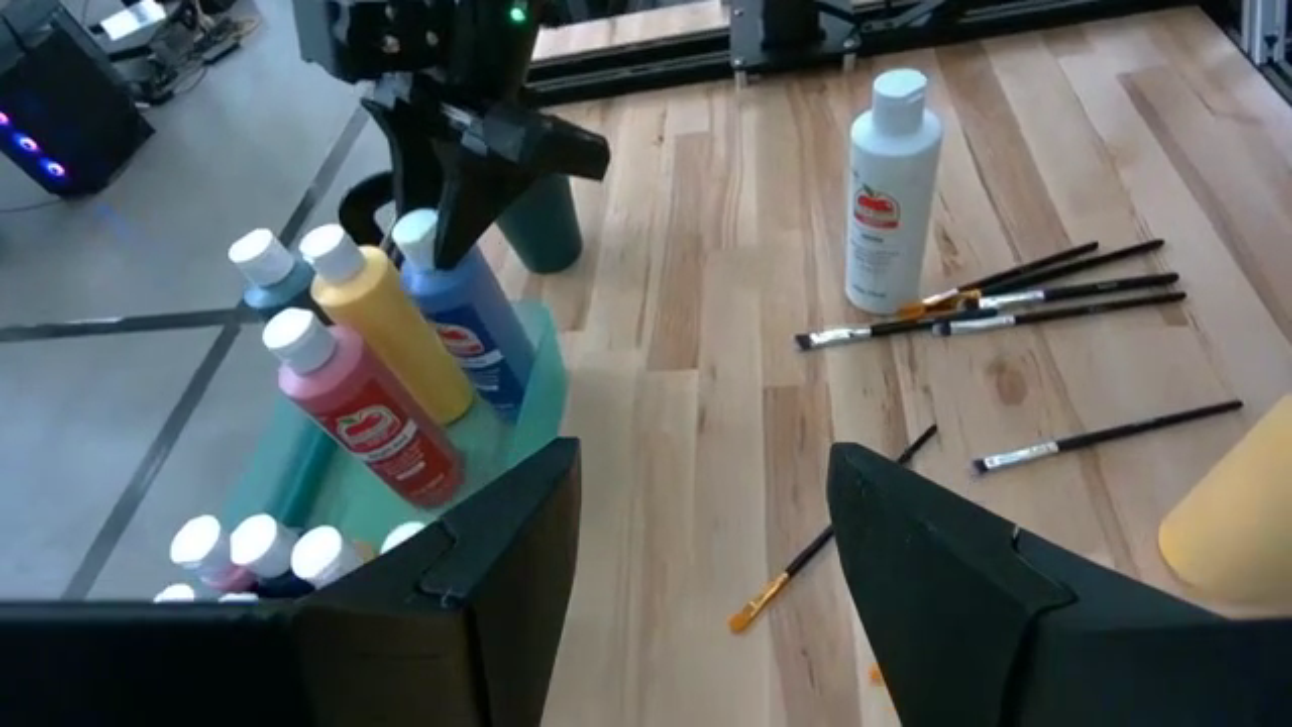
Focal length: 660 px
After mirroring the image top-to-bottom, is the red bottle at column 334, row 376 on the left or right side?

Left

If you scatter-plot the objects' pixel coordinates on matplotlib's default y-up axes without inverting them, which of the white bottle at column 899, row 128 or the red bottle at column 334, row 376 is plotted higher?

The red bottle

Which is safer from a crop that removes the bottom part of the photo, the white bottle at column 899, row 128 or the yellow-orange bottle at column 356, row 291?

The white bottle

When swapping the white bottle at column 899, row 128 and the red bottle at column 334, row 376, which object travels toward the left of the frame: the white bottle at column 899, row 128 or the red bottle at column 334, row 376?

The white bottle

To drag the white bottle at column 899, row 128 away from the yellow-orange bottle at column 356, row 291, should I pull it leftward in the picture?

No

